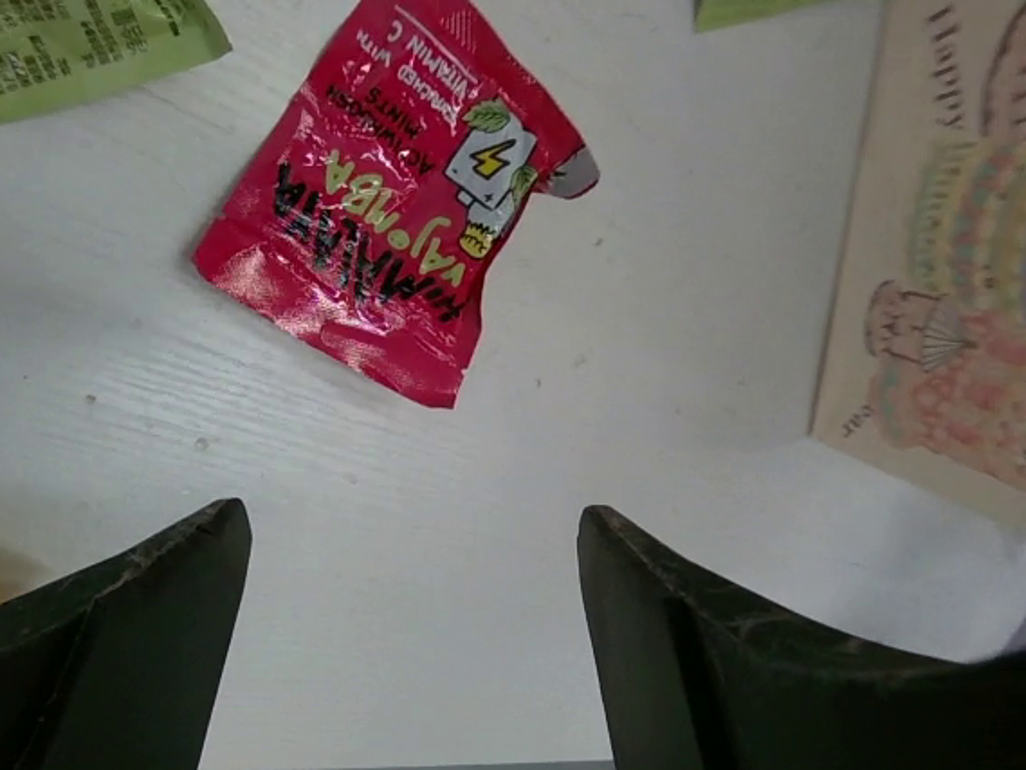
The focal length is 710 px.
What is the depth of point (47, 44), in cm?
15.7
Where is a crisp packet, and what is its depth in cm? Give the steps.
Pixel: (366, 220)
Edge pixels: (312, 345), (504, 46)
Size in pixels = √((504 - 312)² + (345 - 46)²) = 355 px
Physical size ≈ 10.1 cm
Distance from the camera = focal length × physical size / size in pixels = 710 × 10.1 / 355 = 20.2 cm
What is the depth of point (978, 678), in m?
0.04
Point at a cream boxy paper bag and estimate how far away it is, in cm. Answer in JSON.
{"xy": [924, 377], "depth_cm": 30.2}
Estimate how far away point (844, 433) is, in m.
0.35
